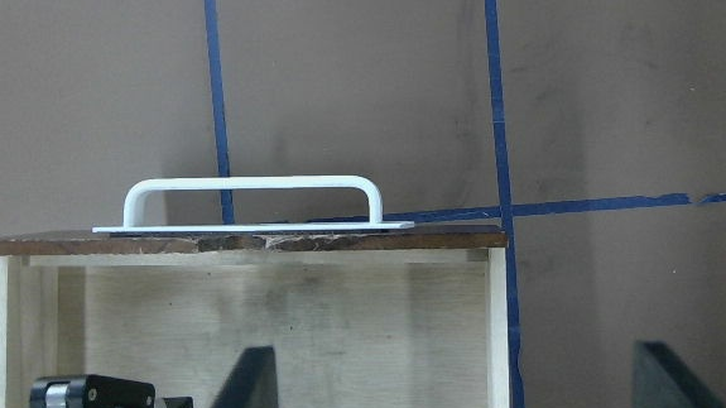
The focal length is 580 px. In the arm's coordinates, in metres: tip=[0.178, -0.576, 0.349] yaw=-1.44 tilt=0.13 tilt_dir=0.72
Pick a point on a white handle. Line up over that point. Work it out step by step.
White handle: at (135, 198)
Where the gripper would land: (451, 247)
Offset right in the image ≈ -0.202 m
Offset up in the image ≈ 0.027 m
Image right, in the arm's axes = (cos(yaw), sin(yaw)) = (cos(-1.44), sin(-1.44)) = (0.130, -0.991)
Image up, in the arm's axes = (-sin(yaw), cos(yaw)) = (0.991, 0.130)
Move = offset right · image right + offset up · image up = -0.202 · (0.130, -0.991) + 0.027 · (0.991, 0.130) = (0.000, 0.204) m
New position = tip + move = (0.178, -0.576) + (0.000, 0.204) = (0.178, -0.372) m
Distance to move = √(0.000² + 0.204²) = 0.204 m
Already lined up (within 0.02 m)? 0.204 ≥ 0.02, so no
